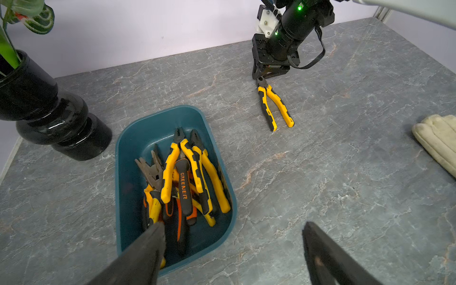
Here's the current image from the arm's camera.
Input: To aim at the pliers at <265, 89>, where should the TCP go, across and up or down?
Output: 8.8 cm to the right / 1.3 cm up
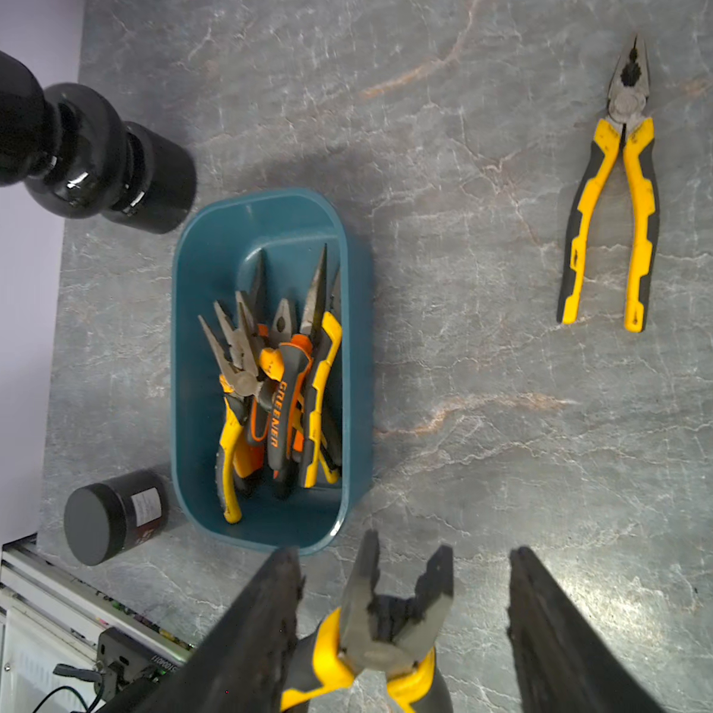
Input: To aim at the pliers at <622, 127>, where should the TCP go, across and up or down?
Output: 14.2 cm to the right / 9.1 cm up
